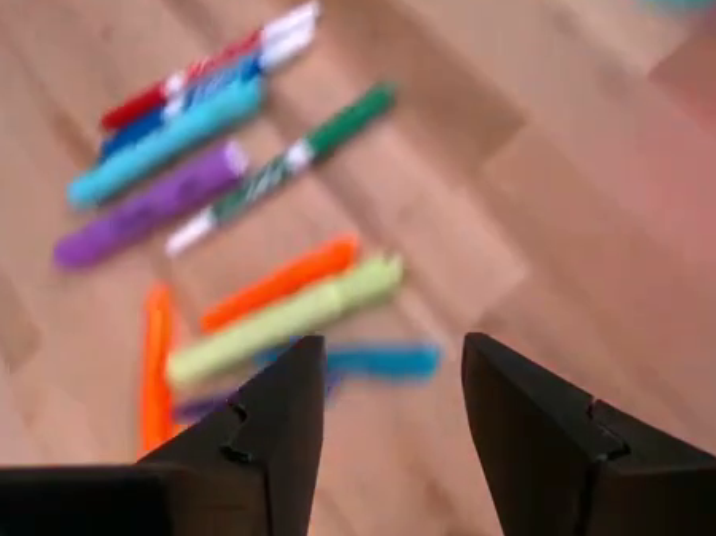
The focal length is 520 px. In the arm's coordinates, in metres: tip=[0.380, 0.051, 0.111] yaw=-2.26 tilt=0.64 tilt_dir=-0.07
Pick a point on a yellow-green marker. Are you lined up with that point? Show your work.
Yellow-green marker: at (285, 315)
Spot straight below the gripper: (485, 351)
Error right in the image ≈ -0.084 m
Error up in the image ≈ 0.015 m
Image right, in the arm's axes = (cos(yaw), sin(yaw)) = (cos(-2.26), sin(-2.26)) = (-0.636, -0.772)
Image up, in the arm's axes = (-sin(yaw), cos(yaw)) = (0.772, -0.636)
Move = error right × image right + error up × image up = -0.084 × (-0.636, -0.772) + 0.015 × (0.772, -0.636) = (0.065, 0.055) m
Target = tip + move = (0.380, 0.051) + (0.065, 0.055) = (0.445, 0.106) m
Length of the move = √(0.065² + 0.055²) = 0.085 m
Lined up (within 0.02 m)? 0.085 ≥ 0.02, so no
